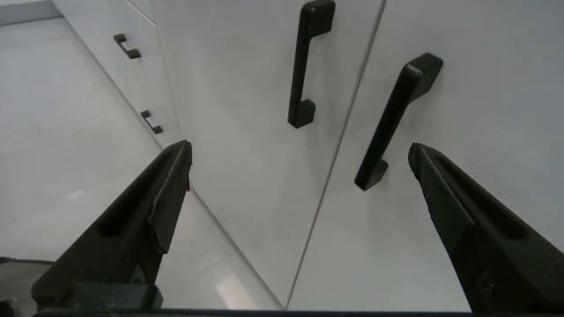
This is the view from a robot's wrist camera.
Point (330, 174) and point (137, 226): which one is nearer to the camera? Point (137, 226), by the look of it.
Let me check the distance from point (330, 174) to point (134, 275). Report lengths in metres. Approximately 0.207 metres.
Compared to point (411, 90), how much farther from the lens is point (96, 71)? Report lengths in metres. Roughly 1.159 metres farther from the camera.
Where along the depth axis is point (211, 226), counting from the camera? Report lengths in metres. 0.843 metres or so.
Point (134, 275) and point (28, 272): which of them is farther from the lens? That would be point (28, 272).
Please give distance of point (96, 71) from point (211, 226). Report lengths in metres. Best guess: 0.994 metres.
